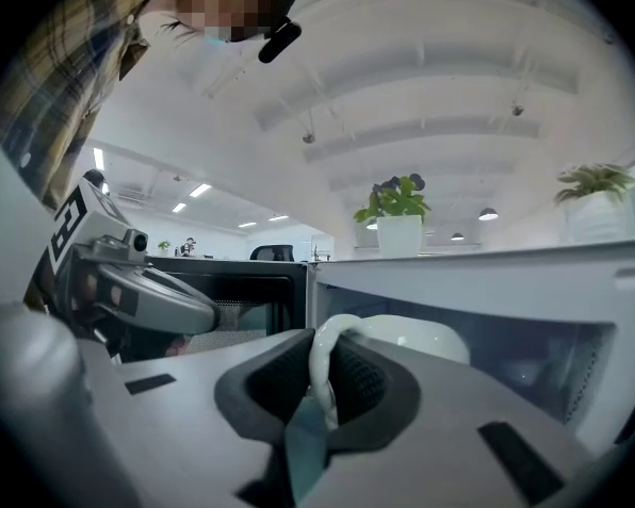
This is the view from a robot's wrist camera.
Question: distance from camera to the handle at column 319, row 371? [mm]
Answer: Around 91mm.

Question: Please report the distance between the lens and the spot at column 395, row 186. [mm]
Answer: Around 234mm.

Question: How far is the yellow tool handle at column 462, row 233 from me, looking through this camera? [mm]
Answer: No yellow tool handle in view.

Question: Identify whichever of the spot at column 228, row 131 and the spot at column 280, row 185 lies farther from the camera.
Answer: The spot at column 280, row 185.

